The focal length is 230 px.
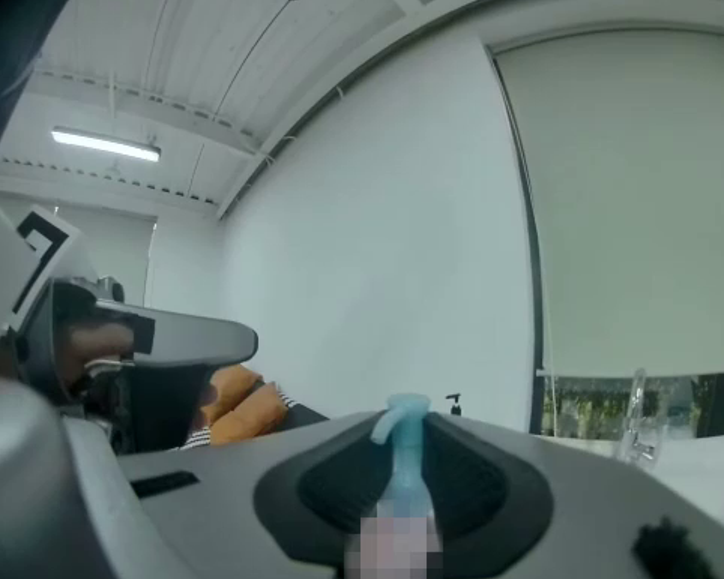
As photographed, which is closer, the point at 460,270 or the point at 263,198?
the point at 460,270

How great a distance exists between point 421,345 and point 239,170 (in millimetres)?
2935

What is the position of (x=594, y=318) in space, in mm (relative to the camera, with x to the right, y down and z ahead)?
(676, 83, 446)

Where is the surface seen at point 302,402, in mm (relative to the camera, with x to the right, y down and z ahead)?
(-349, 623, 1195)

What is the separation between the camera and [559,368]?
1.656 feet

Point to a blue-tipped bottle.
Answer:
(403,479)

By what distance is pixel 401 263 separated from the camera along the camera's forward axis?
0.799 m

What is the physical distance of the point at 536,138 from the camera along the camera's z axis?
0.611 meters

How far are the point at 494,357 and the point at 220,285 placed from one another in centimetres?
348.8

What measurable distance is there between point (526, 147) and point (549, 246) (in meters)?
0.424

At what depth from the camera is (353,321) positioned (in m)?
0.947

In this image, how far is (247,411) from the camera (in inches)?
45.36

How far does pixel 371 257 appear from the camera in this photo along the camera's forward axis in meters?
0.916

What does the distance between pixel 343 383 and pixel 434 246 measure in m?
0.689

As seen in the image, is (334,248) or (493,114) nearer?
(493,114)

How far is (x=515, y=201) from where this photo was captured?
0.527 m

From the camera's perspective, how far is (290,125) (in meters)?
1.655

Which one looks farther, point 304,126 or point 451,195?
point 304,126
